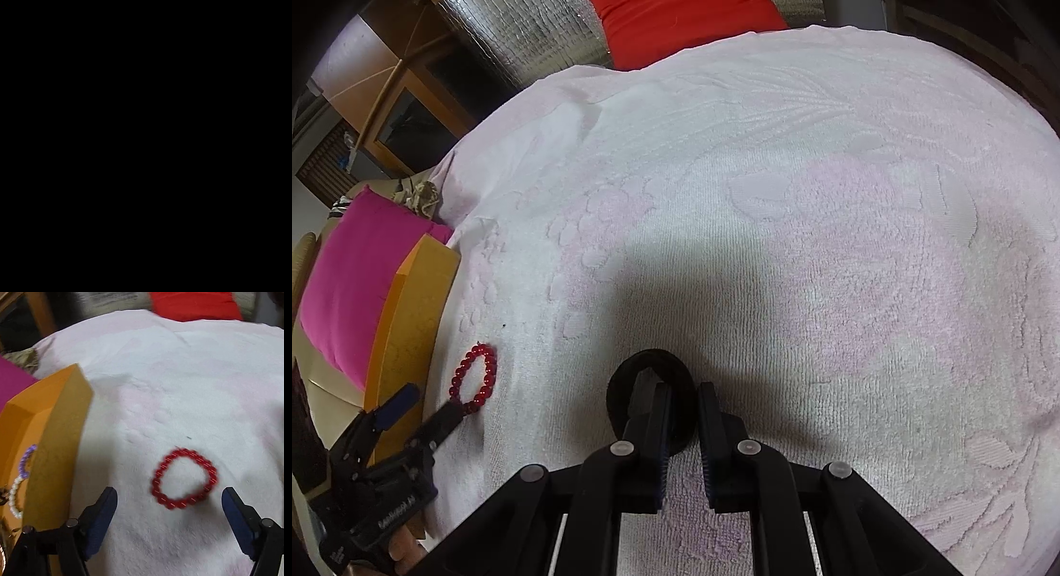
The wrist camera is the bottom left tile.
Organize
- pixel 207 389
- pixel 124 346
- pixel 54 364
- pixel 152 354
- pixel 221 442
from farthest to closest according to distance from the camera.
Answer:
1. pixel 54 364
2. pixel 124 346
3. pixel 152 354
4. pixel 207 389
5. pixel 221 442

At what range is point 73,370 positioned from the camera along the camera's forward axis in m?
0.207

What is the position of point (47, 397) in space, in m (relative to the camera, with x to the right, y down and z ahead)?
(-0.176, -0.068, 0.267)

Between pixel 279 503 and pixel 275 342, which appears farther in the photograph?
pixel 275 342

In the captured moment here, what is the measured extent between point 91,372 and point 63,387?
0.553ft

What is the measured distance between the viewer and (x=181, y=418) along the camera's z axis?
7.63 inches

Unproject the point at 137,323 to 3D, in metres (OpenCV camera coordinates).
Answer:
(-0.026, -0.317, 0.403)

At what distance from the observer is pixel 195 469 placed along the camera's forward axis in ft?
0.496

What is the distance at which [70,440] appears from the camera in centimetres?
18.9

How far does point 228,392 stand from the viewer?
0.199 metres

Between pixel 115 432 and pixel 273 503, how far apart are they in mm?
188

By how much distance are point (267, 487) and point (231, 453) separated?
0.052m

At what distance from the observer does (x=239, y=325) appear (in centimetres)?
39.3

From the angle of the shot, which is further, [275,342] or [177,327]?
[177,327]

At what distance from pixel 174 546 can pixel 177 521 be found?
22 mm

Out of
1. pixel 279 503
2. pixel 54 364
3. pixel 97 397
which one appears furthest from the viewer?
pixel 54 364

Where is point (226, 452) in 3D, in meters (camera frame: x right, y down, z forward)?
(0.086, 0.019, 0.153)

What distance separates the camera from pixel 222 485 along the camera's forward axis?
0.134 m

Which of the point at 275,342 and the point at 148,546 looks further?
the point at 275,342

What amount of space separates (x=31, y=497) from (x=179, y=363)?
28.3 cm

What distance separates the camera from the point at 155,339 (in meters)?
0.361

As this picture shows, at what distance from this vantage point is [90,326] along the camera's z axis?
1.440ft

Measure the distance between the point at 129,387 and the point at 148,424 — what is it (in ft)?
0.267
